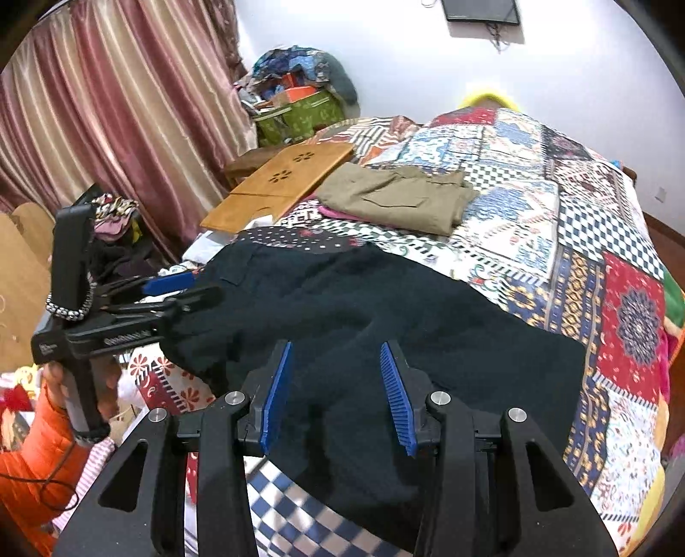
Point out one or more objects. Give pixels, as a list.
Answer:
- curtains (119, 128)

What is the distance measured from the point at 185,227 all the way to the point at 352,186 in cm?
133.8

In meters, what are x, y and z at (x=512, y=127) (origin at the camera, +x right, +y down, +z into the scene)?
(0.488, -0.432, 0.507)

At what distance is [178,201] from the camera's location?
1.347m

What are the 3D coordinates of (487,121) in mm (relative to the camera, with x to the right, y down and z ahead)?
(423, -450, 538)

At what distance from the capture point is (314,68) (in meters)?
1.208

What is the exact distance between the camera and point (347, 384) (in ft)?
0.609

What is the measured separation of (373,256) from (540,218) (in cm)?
26.4

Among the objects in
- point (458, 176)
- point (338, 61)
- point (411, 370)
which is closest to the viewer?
point (411, 370)

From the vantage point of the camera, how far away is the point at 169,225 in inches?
54.29

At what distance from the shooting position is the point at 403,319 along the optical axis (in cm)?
21.5

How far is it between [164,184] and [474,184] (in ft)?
5.100

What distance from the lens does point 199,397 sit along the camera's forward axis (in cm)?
26.7

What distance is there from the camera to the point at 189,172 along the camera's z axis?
134.5 cm

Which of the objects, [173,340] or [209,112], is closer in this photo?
[173,340]

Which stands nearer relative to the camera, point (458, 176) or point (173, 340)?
point (173, 340)

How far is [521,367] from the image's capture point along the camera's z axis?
0.516 feet

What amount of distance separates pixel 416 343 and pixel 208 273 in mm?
315
